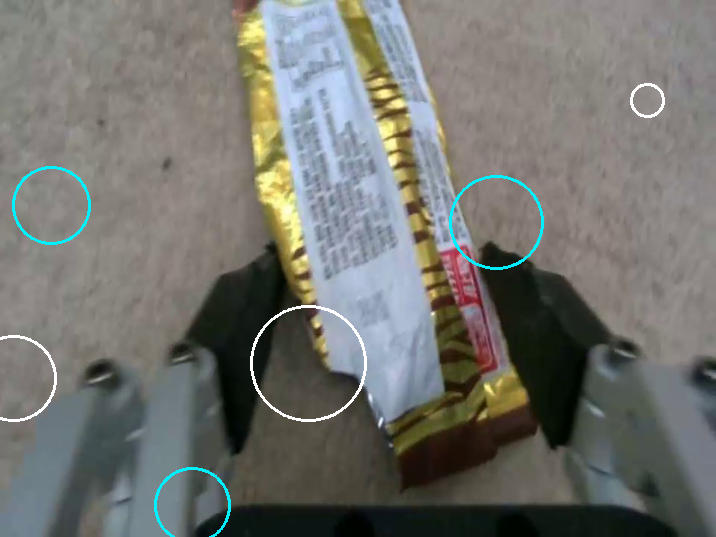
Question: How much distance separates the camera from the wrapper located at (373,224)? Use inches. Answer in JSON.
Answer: {"result_in": 4.4}

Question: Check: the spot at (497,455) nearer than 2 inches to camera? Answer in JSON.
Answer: {"result": false}

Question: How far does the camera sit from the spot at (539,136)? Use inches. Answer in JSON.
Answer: {"result_in": 5.5}

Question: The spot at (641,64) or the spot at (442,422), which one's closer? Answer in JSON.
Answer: {"result": "spot at (442,422)"}

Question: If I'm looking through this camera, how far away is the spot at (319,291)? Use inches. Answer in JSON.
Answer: {"result_in": 4.2}

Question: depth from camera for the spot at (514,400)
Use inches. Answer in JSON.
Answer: {"result_in": 4.2}

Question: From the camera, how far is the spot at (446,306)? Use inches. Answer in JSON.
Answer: {"result_in": 4.2}

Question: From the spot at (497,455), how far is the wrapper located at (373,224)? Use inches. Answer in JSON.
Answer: {"result_in": 2.6}

